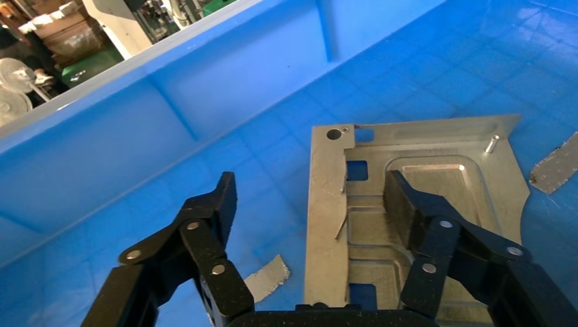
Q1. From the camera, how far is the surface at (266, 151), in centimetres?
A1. Approximately 27.7 cm.

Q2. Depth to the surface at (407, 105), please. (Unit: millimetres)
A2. Approximately 268 mm.

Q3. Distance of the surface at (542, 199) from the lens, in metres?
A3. Approximately 0.193 m.

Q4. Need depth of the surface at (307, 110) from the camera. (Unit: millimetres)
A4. Approximately 299 mm.

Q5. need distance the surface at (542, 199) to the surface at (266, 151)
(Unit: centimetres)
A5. Approximately 20.9 cm.

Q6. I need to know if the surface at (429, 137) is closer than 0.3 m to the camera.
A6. Yes.

